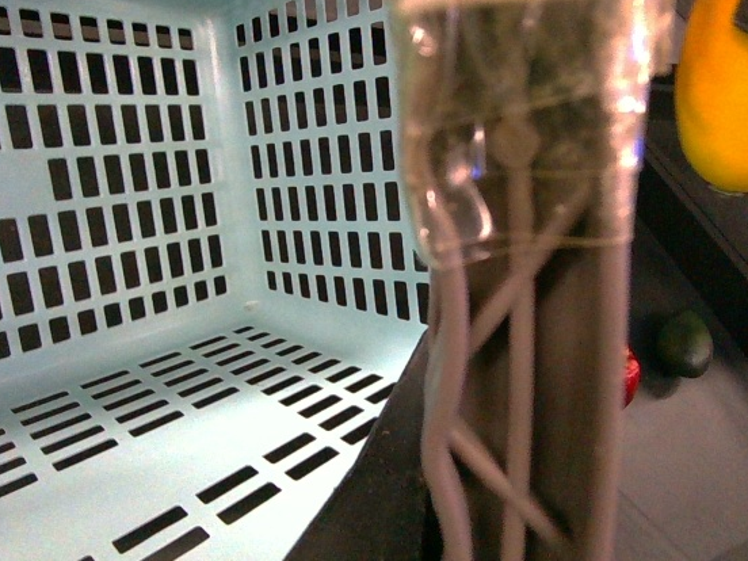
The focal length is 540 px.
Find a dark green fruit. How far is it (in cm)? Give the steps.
Position in the image: (686, 344)
Edge pixels: (659, 359), (711, 333)
Size in the image = √((711 − 659)² + (359 − 333)²) = 58 px
Real size ≈ 7.5 cm
Depth = focal length × real size ÷ size in the image = 540 × 7.5 ÷ 58 = 69.8 cm
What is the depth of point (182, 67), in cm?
31.5
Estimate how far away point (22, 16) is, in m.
0.26
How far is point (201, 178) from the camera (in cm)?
34.5
